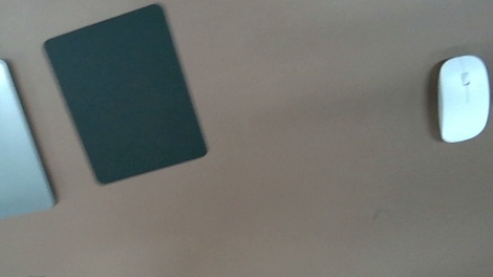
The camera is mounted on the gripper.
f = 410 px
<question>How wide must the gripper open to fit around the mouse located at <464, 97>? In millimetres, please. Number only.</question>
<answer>64</answer>
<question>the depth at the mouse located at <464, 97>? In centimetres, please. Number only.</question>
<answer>51.1</answer>
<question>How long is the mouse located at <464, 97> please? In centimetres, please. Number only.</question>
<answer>11.1</answer>
